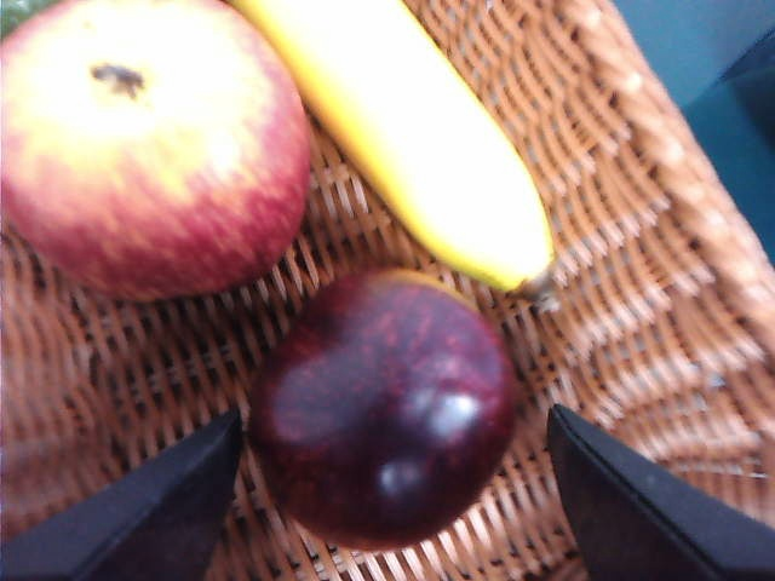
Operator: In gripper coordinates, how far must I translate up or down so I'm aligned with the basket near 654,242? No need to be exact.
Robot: 3 cm up
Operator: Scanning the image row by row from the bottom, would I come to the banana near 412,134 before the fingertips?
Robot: no
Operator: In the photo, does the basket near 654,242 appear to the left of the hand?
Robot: no
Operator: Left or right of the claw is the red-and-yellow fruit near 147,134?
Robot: left
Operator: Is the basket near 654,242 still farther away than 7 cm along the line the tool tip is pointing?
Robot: no
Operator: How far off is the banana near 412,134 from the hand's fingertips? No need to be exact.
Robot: 7 cm
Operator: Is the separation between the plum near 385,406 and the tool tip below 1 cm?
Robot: no
